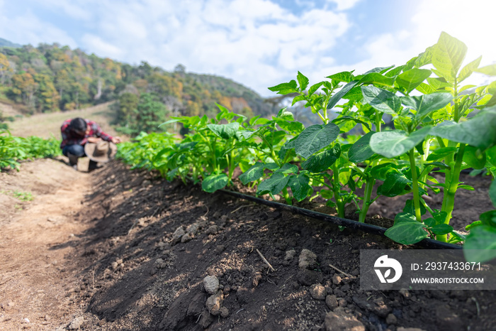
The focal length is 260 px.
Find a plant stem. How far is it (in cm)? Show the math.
Pixel: (452, 189)
Endpoints: (441, 241), (462, 143)
Size in pixels = sqrt((462 - 441)^2 + (241 - 143)^2) = 100 px
True size ≈ 23.2 cm
Distance = focal length * true size / size in pixels = 260 * 23.2 / 100 = 60.3 cm
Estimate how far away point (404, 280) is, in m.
0.57
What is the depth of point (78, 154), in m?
2.62
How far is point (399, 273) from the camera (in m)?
0.57
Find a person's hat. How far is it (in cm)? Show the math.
Pixel: (100, 151)
Endpoints: (84, 150), (116, 151)
Size in pixels = sqrt((116 - 84)^2 + (151 - 150)^2) = 32 px
True size ≈ 35.0 cm
Distance = focal length * true size / size in pixels = 260 * 35.0 / 32 = 284.4 cm
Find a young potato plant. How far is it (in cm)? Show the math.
Pixel: (275, 158)
Endpoints: (268, 119), (288, 203)
Size in pixels = sqrt((288 - 268)^2 + (203 - 119)^2) = 86 px
True size ≈ 26.5 cm
Distance = focal length * true size / size in pixels = 260 * 26.5 / 86 = 80.1 cm
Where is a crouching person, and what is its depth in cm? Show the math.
Pixel: (86, 143)
Endpoints: (60, 131), (114, 155)
Size in pixels = sqrt((114 - 60)^2 + (155 - 131)^2) = 59 px
True size ≈ 62.4 cm
Distance = focal length * true size / size in pixels = 260 * 62.4 / 59 = 275.0 cm
